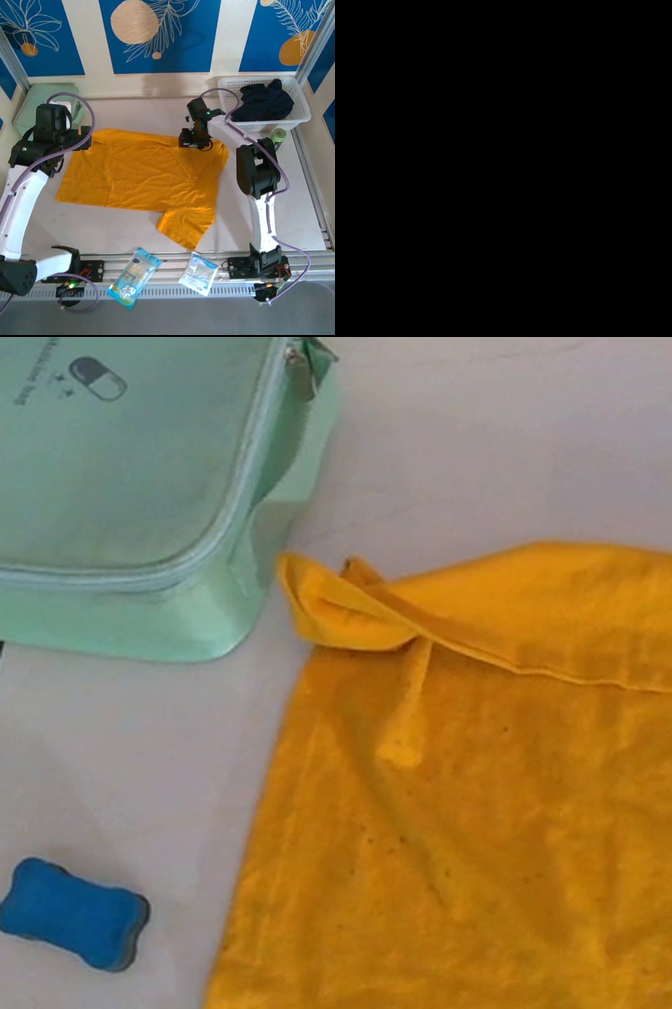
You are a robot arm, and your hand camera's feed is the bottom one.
[request] The mint-green zip case at (89, 401) sits on which side of the fingers, left or right?
[1] right
[2] left
[reply] 2
[request] Robot, how far forward along the gripper's pointing direction is the mint-green zip case at (89, 401) from your fingertips?
[1] 55.0cm
[2] 37.9cm
[3] 80.0cm
[reply] 2
